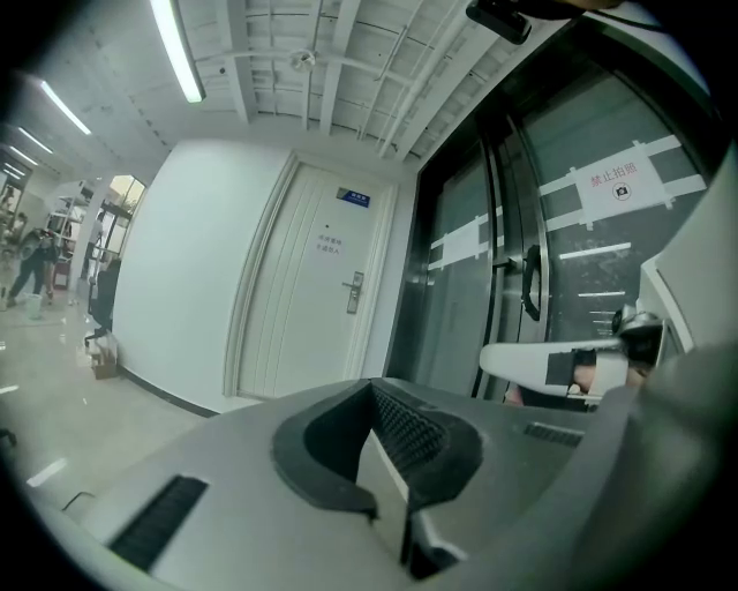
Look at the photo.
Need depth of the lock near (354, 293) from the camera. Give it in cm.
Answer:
138.7
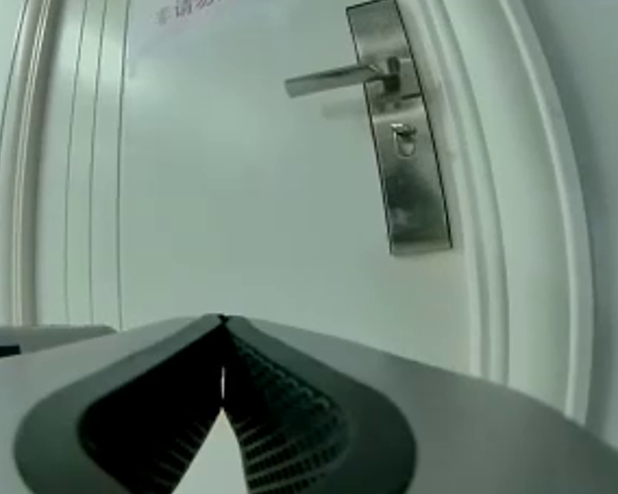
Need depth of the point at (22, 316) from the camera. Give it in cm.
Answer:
58.4
